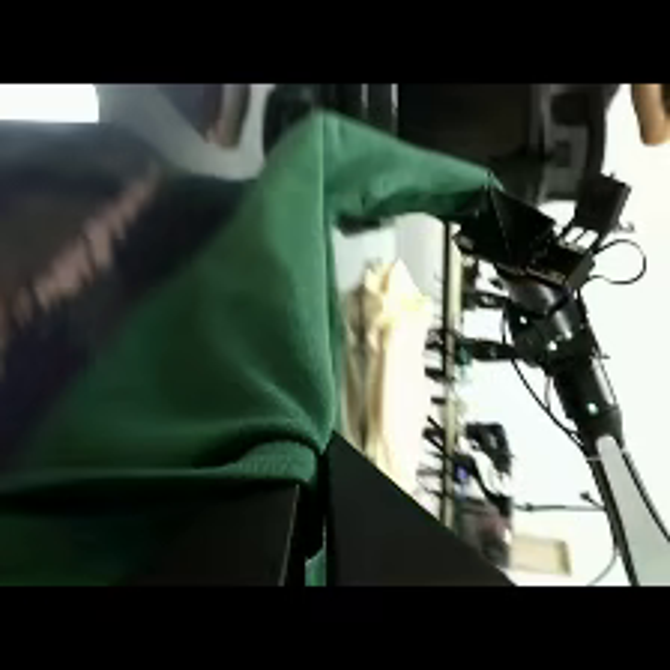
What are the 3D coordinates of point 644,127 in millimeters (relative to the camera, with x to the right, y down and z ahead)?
(797, -527, 1725)

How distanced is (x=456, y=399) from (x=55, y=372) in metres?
2.609

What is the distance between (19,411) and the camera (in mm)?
297

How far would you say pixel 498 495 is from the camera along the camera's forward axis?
303.0cm

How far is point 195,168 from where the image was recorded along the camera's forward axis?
0.447 metres

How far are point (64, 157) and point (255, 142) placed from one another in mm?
251

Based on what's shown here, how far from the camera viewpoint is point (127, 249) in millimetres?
372

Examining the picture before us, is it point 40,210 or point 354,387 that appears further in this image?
point 354,387

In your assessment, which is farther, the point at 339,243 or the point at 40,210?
the point at 339,243

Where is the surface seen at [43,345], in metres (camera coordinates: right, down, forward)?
(-0.116, 0.000, 0.310)

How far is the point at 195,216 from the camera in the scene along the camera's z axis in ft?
1.479

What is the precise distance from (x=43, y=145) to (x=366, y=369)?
0.700 m

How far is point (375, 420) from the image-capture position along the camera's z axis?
3.238ft

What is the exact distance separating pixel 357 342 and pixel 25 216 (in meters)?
0.673

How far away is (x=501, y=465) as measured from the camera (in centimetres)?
317.3

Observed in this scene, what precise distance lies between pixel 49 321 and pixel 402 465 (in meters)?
0.806

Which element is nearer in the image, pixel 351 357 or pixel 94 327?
pixel 94 327

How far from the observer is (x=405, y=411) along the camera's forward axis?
3.331ft

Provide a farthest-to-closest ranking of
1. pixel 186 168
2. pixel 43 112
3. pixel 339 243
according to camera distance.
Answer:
pixel 339 243 → pixel 186 168 → pixel 43 112

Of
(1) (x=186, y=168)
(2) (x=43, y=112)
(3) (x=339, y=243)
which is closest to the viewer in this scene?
(2) (x=43, y=112)

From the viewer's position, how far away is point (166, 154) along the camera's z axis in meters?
0.407

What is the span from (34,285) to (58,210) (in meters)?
0.037

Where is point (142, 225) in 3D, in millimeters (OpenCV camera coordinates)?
(-92, -65, 387)
